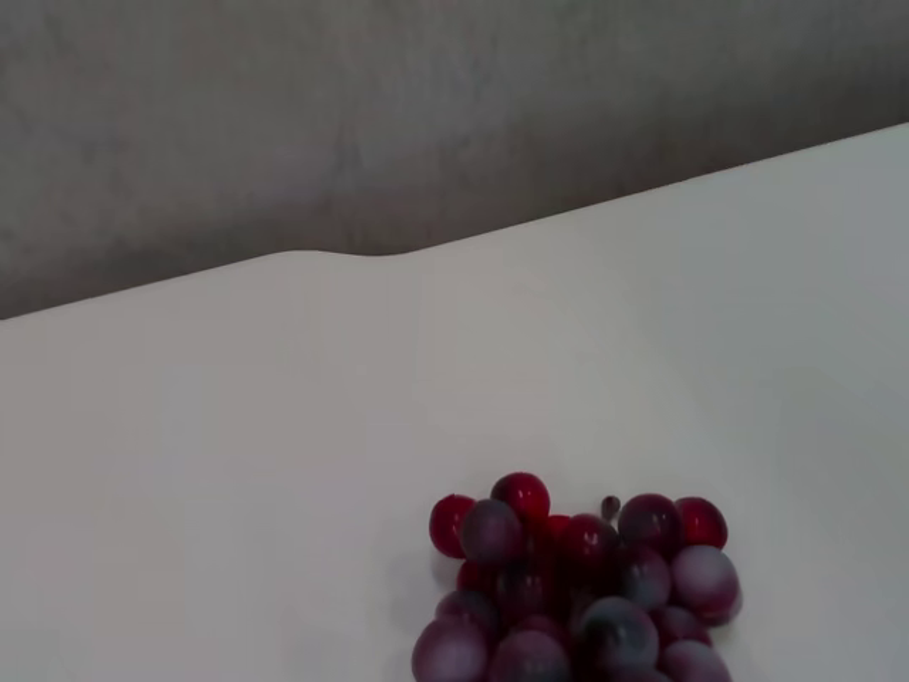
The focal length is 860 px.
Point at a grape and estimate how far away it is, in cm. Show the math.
Position in the image: (705, 578)
Edge pixels: (700, 546), (713, 626)
Apparent span = sqrt((713 - 700)^2 + (626 - 546)^2) = 81 px
Physical span: about 2.3 cm
Depth = focal length * physical span / apparent span = 860 * 2.3 / 81 = 24.4 cm
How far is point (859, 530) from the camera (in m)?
0.275
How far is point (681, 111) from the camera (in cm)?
42.3
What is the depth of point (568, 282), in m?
0.361
